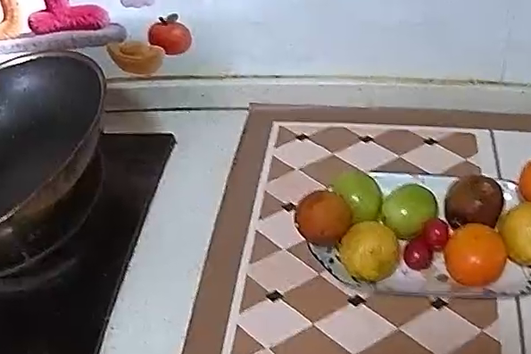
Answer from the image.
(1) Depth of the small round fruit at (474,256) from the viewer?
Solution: 51.3 cm.
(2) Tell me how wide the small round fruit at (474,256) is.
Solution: 6.1 cm.
